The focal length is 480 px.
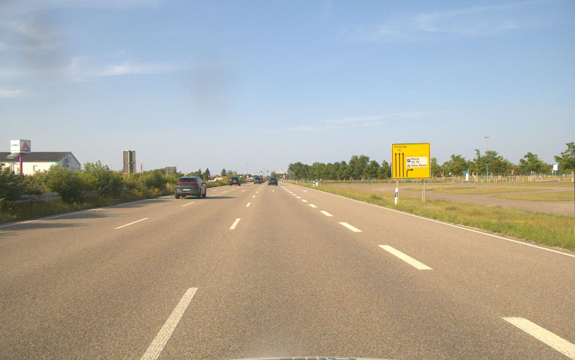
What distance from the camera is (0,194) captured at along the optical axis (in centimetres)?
1681

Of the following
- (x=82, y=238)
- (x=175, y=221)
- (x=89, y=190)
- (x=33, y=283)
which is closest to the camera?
(x=33, y=283)

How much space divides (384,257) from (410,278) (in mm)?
1937

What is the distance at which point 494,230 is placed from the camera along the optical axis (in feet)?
46.9

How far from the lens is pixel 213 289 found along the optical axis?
268 inches

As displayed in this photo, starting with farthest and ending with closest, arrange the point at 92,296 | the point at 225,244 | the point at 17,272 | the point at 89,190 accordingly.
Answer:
the point at 89,190 → the point at 225,244 → the point at 17,272 → the point at 92,296

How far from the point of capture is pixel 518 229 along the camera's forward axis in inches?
541

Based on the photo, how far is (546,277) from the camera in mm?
7772

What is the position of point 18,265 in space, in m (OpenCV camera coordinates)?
(-4.81, 1.49, 8.50)

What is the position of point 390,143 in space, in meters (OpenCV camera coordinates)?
(6.33, -2.06, 31.16)

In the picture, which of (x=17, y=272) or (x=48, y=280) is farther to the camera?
(x=17, y=272)

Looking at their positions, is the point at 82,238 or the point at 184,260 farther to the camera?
the point at 82,238

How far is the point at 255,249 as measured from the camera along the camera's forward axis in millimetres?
10528

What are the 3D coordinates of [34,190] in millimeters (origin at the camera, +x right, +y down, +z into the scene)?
(-10684, 545, 20055)

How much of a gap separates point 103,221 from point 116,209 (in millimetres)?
6805

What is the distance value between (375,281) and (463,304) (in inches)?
62.6

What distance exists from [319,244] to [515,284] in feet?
16.3

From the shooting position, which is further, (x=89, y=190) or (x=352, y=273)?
(x=89, y=190)

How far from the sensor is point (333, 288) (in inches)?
270

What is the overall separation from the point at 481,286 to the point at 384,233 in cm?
696

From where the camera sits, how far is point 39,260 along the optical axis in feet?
29.9

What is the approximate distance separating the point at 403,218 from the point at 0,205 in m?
15.0

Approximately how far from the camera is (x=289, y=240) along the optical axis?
1230 cm
